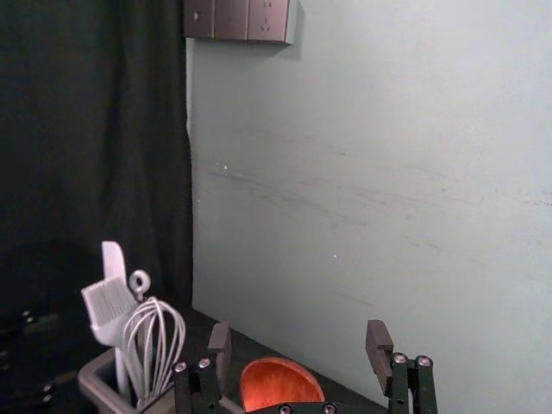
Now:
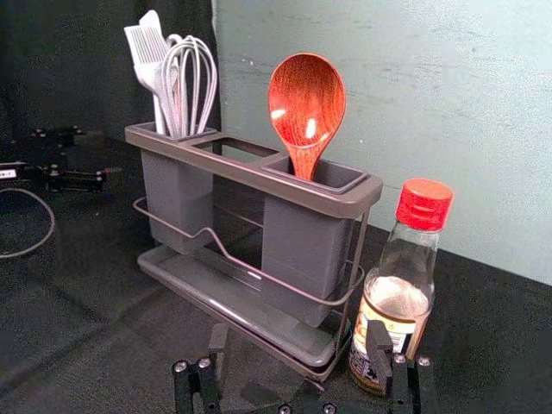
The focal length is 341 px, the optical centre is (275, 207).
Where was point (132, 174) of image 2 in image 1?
hidden
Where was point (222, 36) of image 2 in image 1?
[196, 139]
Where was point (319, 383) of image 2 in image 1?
out of view
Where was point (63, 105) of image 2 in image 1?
[22, 217]
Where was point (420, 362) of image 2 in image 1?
on the gripper
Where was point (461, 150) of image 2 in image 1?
[433, 278]
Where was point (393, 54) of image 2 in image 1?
[367, 182]
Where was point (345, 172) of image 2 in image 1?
out of view
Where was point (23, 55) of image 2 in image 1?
out of view
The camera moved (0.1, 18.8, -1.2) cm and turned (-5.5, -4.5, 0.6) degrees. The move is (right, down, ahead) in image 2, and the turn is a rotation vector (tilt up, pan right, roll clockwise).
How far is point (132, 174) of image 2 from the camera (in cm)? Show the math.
In image 1: hidden, so can't triangulate
Depth: about 63.1 cm
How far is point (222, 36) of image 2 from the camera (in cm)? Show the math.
In image 1: (196, 139)
Lens distortion: small
With the camera's turn undone = (196, 139) rotated by (5.5, 4.5, -0.6) degrees = (221, 106)
Parallax in y = 106 - 36 = 70 px
Pixels from centre = 106 - 207 = -101 px
Depth = (focal length * move down - pixels from centre * move ahead) / parallax = (341 * 18.8 - (-101) * (-1.2)) / 70 = (6410.8 - 121.2) / 70 = 6289.6 / 70 = 89.9 cm
